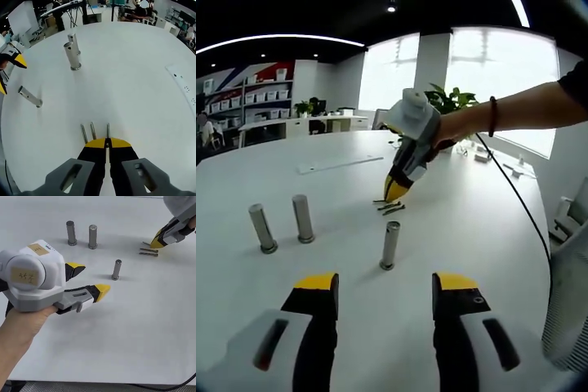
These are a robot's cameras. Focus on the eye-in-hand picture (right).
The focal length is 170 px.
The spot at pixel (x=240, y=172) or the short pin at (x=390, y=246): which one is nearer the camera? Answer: the short pin at (x=390, y=246)
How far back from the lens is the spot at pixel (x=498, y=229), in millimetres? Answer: 298 mm
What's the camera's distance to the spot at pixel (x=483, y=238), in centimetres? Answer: 26.8 cm
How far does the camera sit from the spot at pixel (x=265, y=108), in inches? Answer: 132.1 in
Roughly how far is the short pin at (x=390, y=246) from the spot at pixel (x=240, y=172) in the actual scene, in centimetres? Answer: 51.7 cm
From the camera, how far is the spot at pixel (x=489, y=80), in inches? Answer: 69.8 in
